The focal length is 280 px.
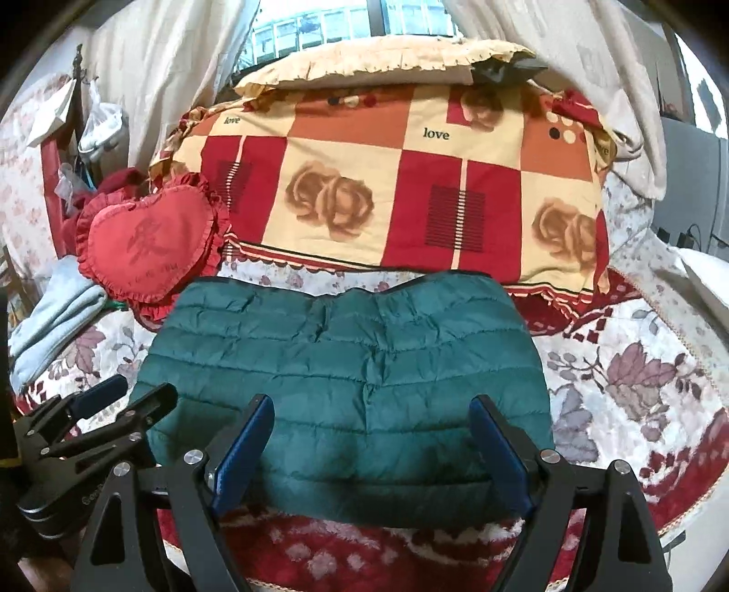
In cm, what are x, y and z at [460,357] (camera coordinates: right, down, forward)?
(8.4, 3.1, 24.2)

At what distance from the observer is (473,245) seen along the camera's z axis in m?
0.518

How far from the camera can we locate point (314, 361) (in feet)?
0.801

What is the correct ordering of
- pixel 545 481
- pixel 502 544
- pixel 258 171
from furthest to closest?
pixel 258 171 > pixel 502 544 > pixel 545 481

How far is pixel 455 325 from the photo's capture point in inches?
10.59

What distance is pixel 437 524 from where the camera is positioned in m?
0.172

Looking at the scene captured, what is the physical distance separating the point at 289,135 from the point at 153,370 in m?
0.559

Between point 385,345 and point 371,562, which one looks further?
point 385,345

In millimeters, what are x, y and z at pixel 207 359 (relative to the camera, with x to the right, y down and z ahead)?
(-166, 38, 259)

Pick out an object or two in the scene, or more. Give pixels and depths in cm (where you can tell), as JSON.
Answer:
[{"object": "red heart cushion", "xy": [146, 246], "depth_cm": 49.3}, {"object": "frilled pillow", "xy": [364, 63]}, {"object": "window", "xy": [318, 27]}, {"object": "checked quilt", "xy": [387, 191], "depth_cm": 53.6}, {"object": "bed", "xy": [638, 364]}]

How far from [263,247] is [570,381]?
63.0 centimetres

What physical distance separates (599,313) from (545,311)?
4.66 inches

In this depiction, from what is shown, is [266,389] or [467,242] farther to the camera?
[467,242]

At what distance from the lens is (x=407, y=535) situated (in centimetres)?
19.8

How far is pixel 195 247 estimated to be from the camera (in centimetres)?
56.4

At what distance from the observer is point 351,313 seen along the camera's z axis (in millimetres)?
304

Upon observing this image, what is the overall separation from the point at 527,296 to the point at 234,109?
2.837ft

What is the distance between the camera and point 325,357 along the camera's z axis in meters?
0.247
